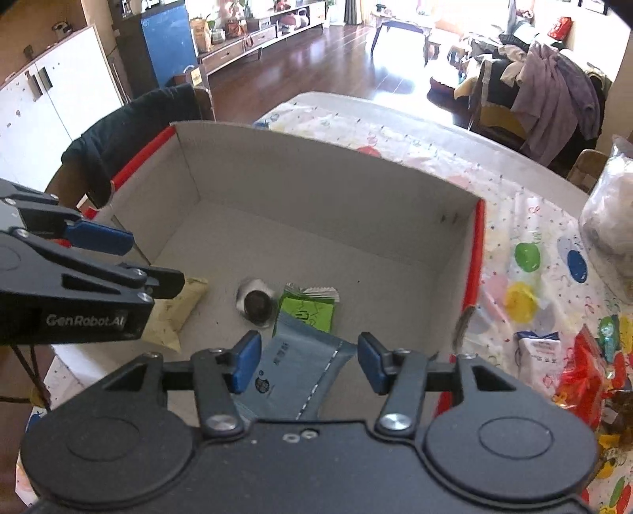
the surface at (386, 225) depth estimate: 24 cm
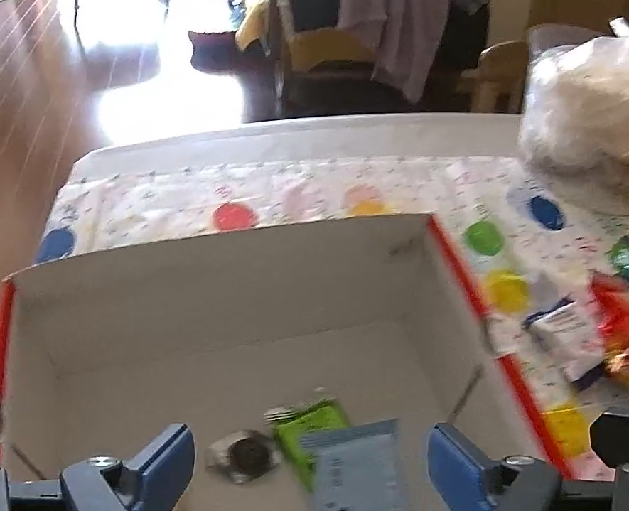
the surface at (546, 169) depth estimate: 57 cm
